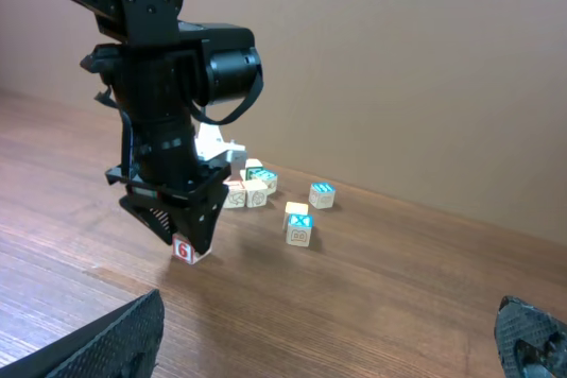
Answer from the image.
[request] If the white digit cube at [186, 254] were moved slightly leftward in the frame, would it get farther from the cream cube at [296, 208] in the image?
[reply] Yes
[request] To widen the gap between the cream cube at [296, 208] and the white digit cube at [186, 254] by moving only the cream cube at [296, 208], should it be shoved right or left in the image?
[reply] Right
